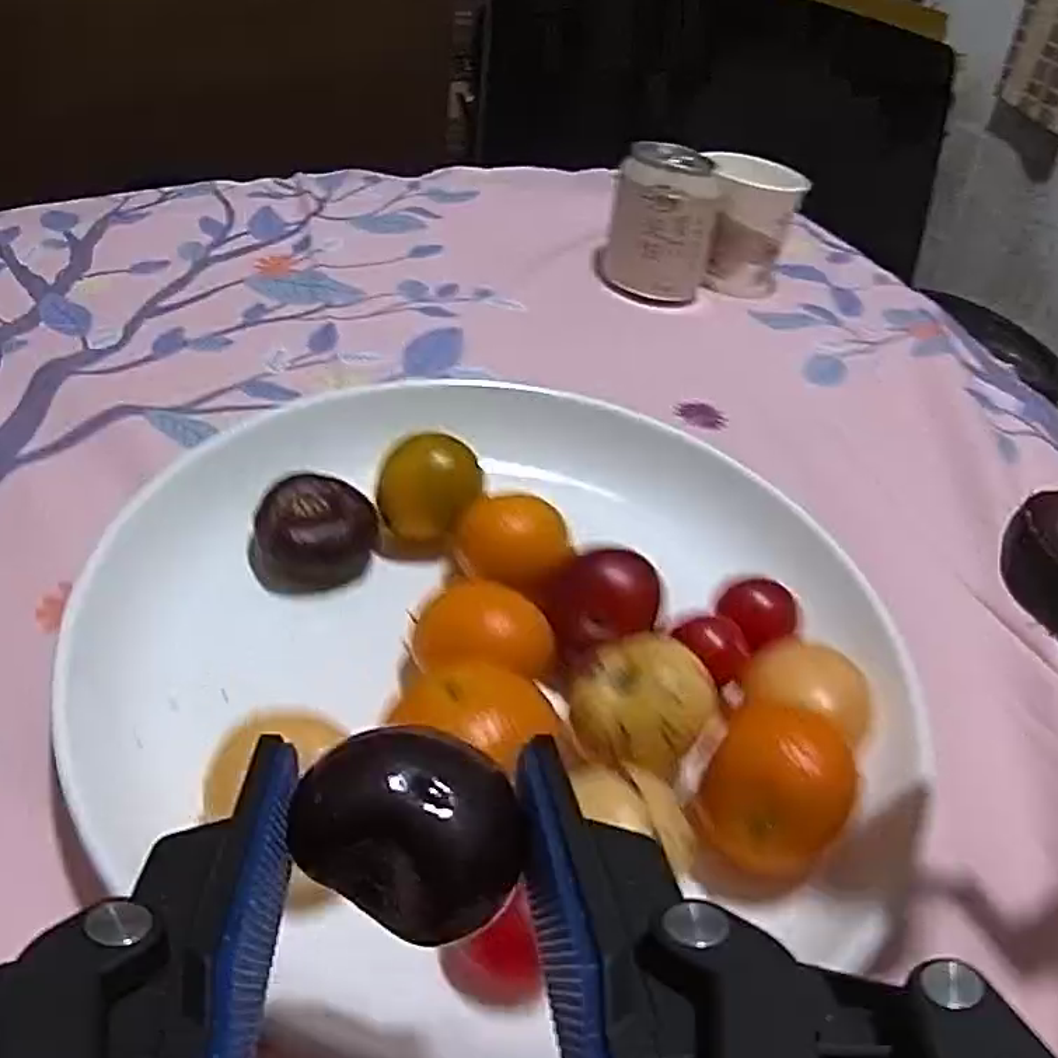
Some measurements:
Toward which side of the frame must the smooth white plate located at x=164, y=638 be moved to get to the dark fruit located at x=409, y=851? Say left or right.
right
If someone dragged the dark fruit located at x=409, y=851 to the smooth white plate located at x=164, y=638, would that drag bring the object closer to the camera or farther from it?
farther
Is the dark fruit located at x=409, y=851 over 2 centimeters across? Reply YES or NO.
YES
